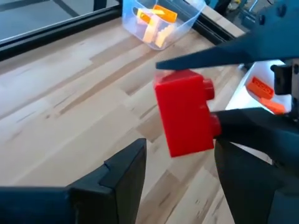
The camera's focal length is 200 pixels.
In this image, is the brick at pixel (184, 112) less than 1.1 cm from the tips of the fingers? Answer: No.
